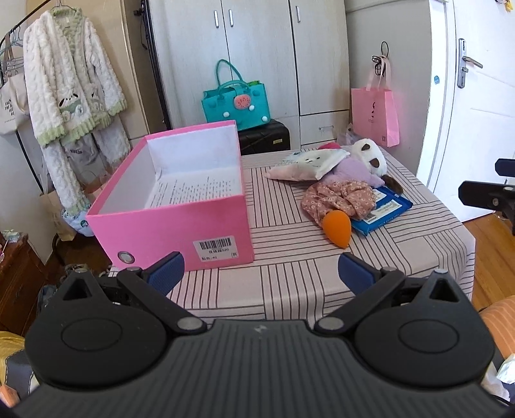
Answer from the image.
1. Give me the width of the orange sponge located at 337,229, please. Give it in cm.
4.8 centimetres
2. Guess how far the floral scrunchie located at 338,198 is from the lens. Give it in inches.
13.5 inches
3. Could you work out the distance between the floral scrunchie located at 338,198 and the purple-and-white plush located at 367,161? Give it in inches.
5.0 inches
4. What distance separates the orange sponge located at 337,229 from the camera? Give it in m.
0.308 metres
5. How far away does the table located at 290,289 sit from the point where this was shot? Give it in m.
0.269 metres
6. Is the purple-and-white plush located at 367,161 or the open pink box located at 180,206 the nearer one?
The open pink box
